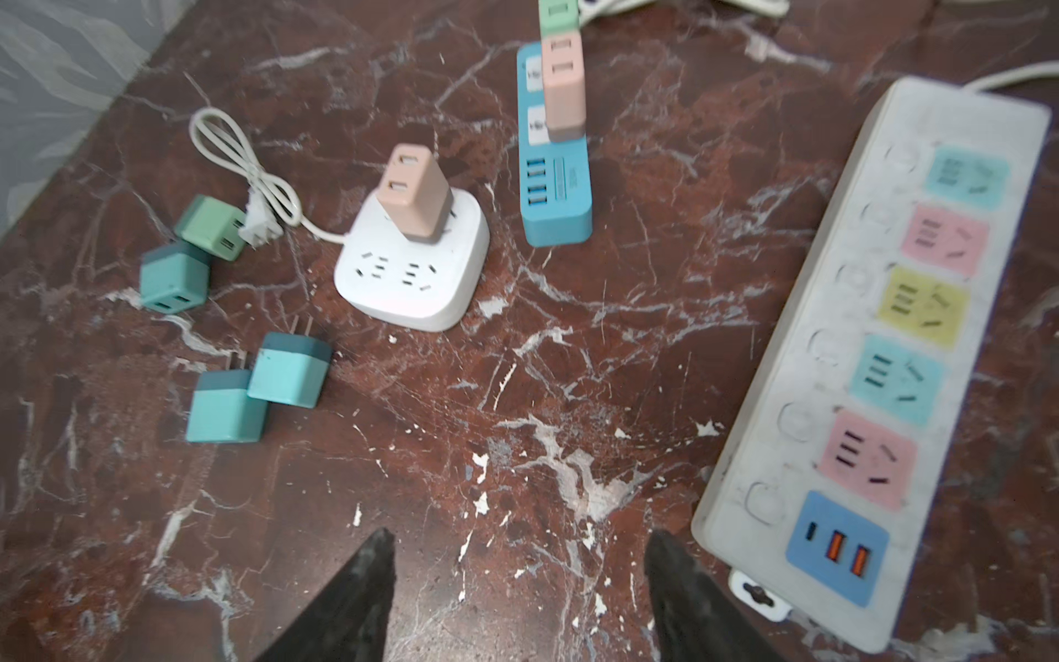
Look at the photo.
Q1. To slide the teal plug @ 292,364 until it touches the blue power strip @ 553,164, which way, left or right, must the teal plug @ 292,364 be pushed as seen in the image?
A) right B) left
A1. A

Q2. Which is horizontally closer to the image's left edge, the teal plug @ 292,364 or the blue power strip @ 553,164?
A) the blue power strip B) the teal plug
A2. B

